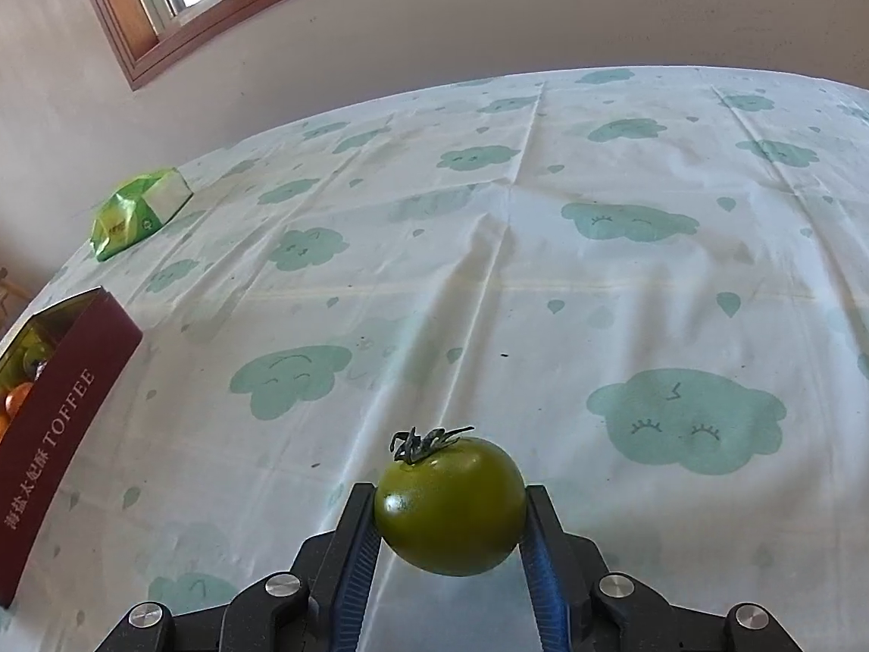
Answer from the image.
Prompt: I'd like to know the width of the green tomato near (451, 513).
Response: 3.5 centimetres

